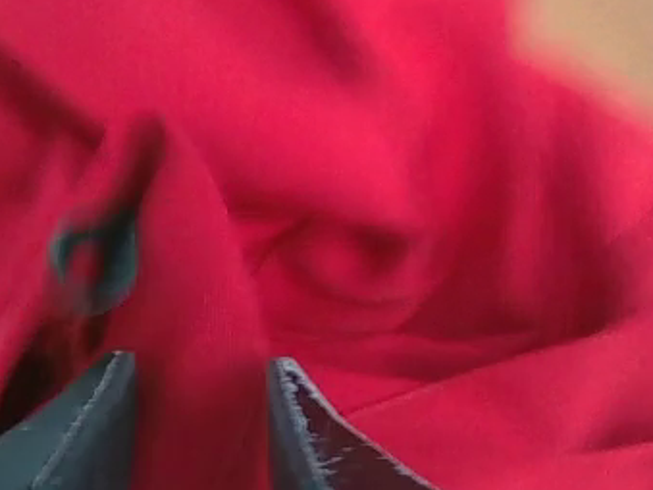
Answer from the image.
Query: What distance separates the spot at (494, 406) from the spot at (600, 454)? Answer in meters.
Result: Around 0.036 meters.
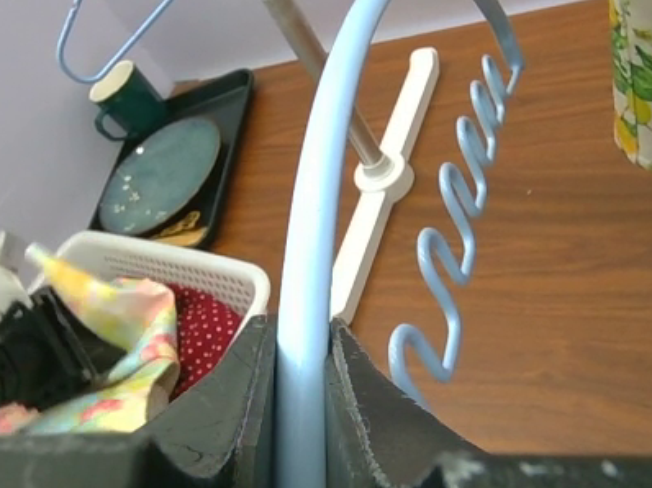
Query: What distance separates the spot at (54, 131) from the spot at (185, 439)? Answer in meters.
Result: Around 0.959 meters.
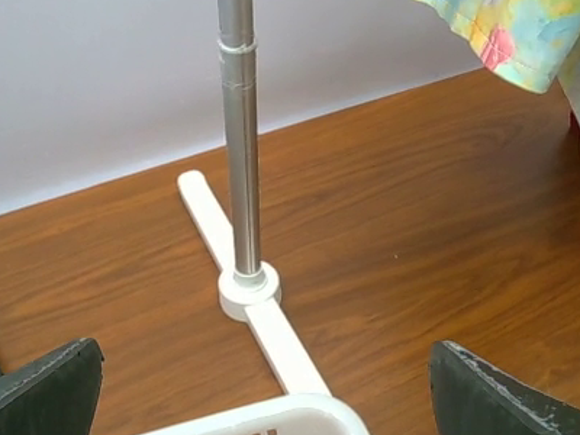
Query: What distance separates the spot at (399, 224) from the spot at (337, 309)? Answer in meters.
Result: Around 0.137 meters.
